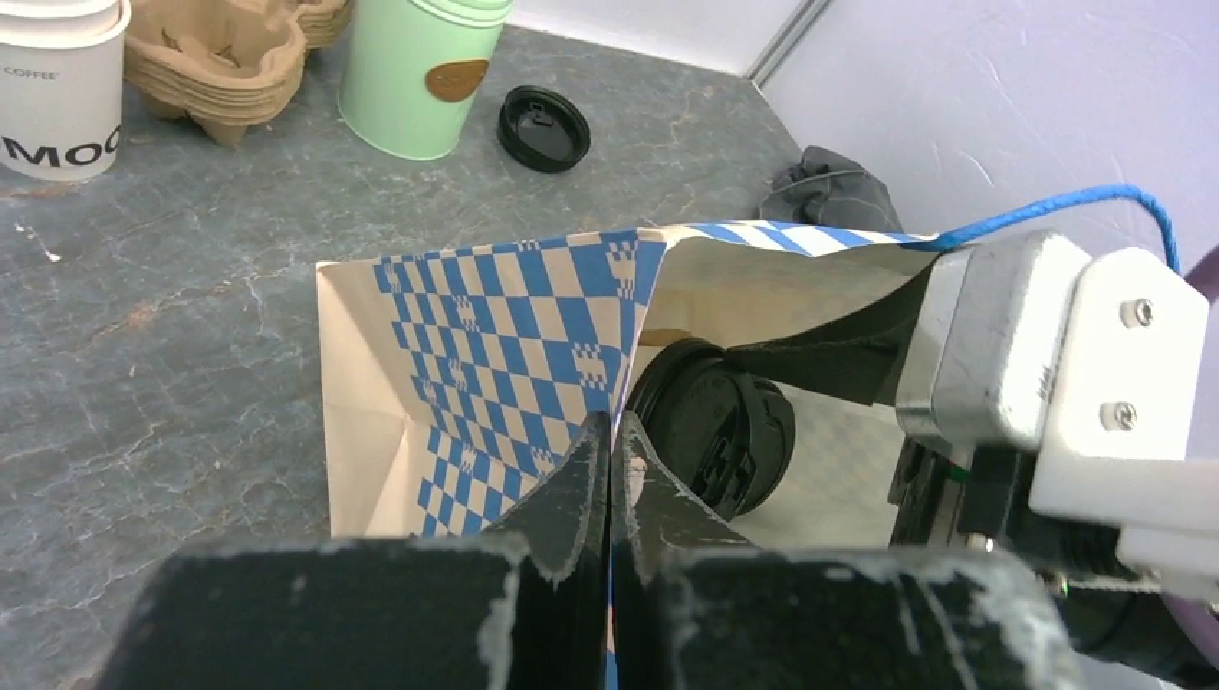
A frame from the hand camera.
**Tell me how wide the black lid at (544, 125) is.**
9.1cm

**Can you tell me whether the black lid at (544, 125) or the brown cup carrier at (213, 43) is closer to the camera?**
the brown cup carrier

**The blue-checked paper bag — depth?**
18.7cm

